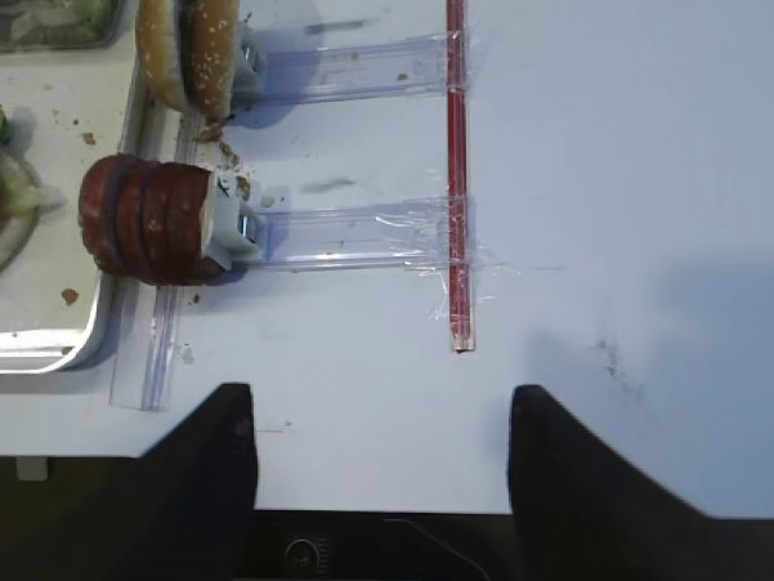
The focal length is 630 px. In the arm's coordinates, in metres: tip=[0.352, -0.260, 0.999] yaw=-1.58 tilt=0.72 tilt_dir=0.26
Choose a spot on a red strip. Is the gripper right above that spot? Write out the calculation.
Red strip: pixel (455, 1)
Where the gripper would land: (469, 449)
Gap right in the image: about 0.000 m
Gap up in the image: about 0.263 m
Image right, in the arm's axes = (cos(yaw), sin(yaw)) = (cos(-1.58), sin(-1.58)) = (-0.009, -1.000)
Image up, in the arm's axes = (-sin(yaw), cos(yaw)) = (1.000, -0.009)
Move = gap right * image right + gap up * image up = 0.000 * (-0.009, -1.000) + 0.263 * (1.000, -0.009) = (0.263, -0.002) m
Goal = tip + move = (0.352, -0.260) + (0.263, -0.002) = (0.615, -0.262) m
Distance to move = sqrt(0.263^2 + (-0.002)^2) = 0.263 m
Lined up (within 0.02 m)? 0.263 >= 0.02, so no
